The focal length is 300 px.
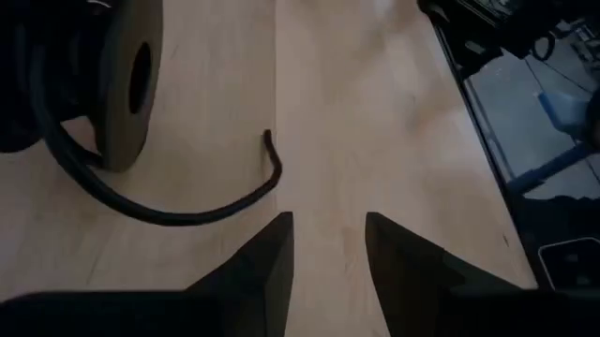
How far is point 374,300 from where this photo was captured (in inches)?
6.67

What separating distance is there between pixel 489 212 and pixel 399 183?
0.110 meters

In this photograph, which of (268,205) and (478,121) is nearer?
(268,205)

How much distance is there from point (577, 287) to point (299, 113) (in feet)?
0.842

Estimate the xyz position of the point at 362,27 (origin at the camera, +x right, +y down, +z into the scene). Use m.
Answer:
(0.063, -0.150, 0.315)

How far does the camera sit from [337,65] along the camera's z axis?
0.260 metres

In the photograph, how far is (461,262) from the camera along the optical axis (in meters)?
0.068

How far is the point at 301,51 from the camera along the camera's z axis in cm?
24.3

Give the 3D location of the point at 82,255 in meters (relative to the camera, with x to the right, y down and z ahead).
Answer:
(-0.084, 0.032, 0.115)

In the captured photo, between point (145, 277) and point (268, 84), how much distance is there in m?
0.140

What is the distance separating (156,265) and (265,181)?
0.227ft

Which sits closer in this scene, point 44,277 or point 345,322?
point 44,277

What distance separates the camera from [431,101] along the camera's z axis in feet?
1.038

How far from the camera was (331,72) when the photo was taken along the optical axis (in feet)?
0.821

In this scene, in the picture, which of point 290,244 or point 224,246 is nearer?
point 290,244

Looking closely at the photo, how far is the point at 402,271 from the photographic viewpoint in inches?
2.92

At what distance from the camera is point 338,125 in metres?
0.224
